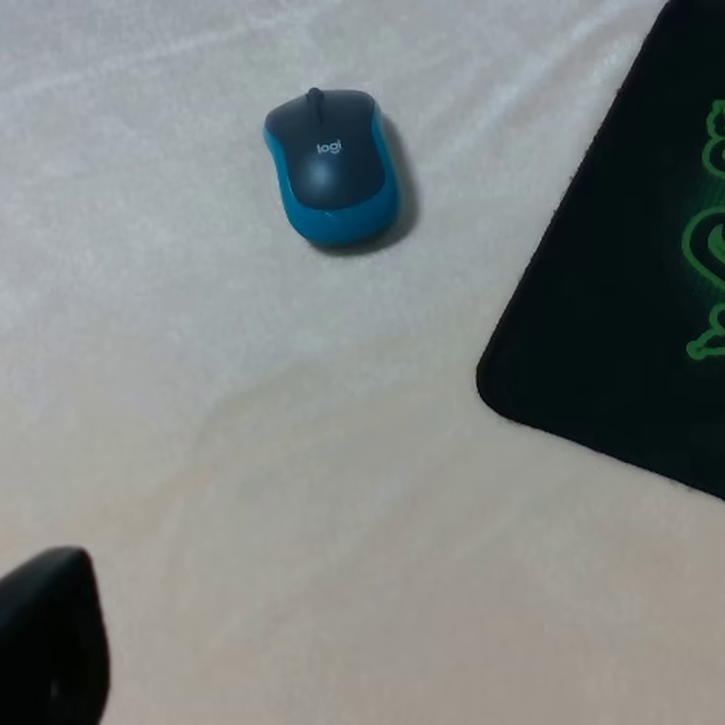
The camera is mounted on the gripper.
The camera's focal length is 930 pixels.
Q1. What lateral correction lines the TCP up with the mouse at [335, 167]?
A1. left: 5.4 cm

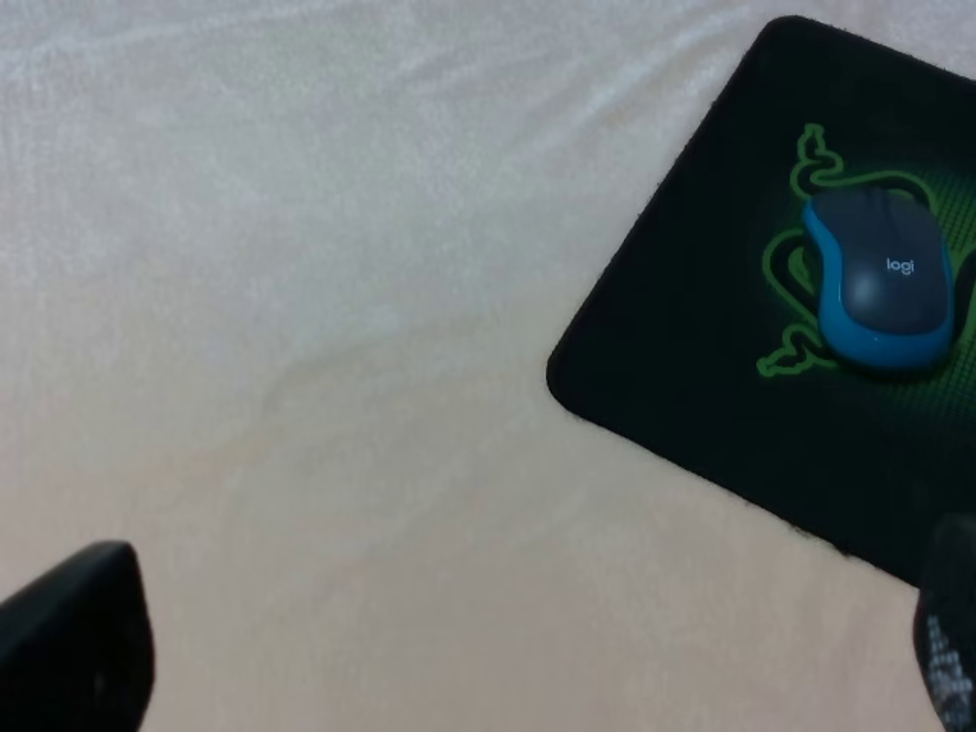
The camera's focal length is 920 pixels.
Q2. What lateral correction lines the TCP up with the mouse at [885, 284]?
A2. right: 15.3 cm

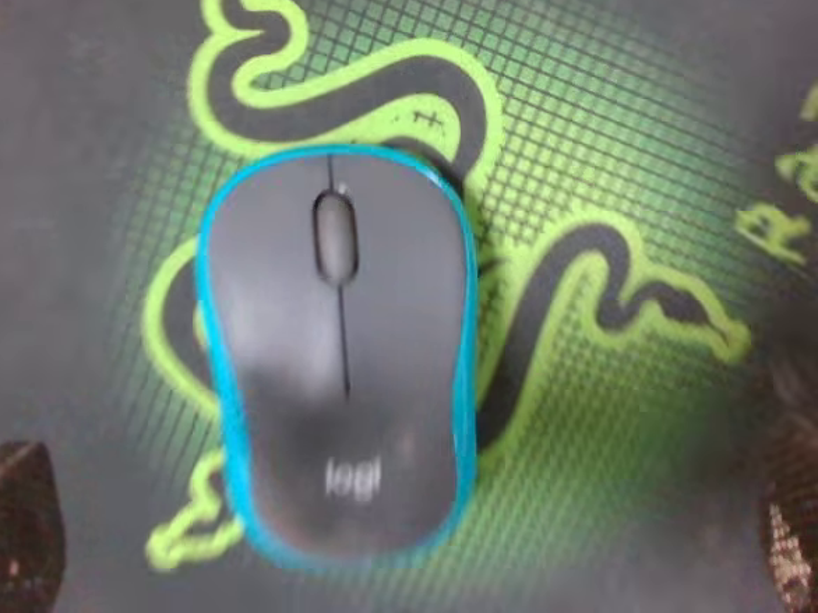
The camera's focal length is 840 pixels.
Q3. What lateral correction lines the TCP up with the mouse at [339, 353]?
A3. left: 1.1 cm

